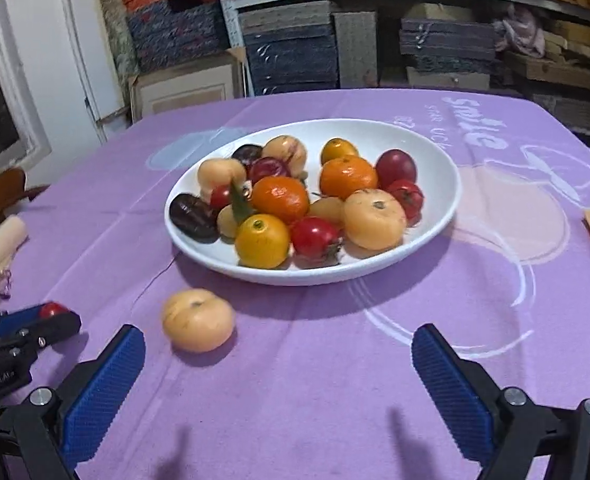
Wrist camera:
What's the camera depth reading for the spot at x=455, y=159? In inches, please. Tell me briefly. Answer: It's roughly 13.3 inches from the lens.
How much larger is the depth of the spot at x=24, y=163 than that of the spot at x=447, y=379? In inches, please. Tell me briefly. Answer: My estimate is 36.3 inches.
The spot at x=486, y=234 or the spot at x=466, y=115, farther from camera? Tell me briefly. Answer: It's the spot at x=466, y=115.
Is the spot at x=213, y=0 nearer the camera than the spot at x=32, y=37 is? Answer yes or no. Answer: No.
Next, the distance between the spot at x=466, y=115 and the spot at x=447, y=379. In inches, please. Tell me briefly. Answer: About 19.7 inches apart.
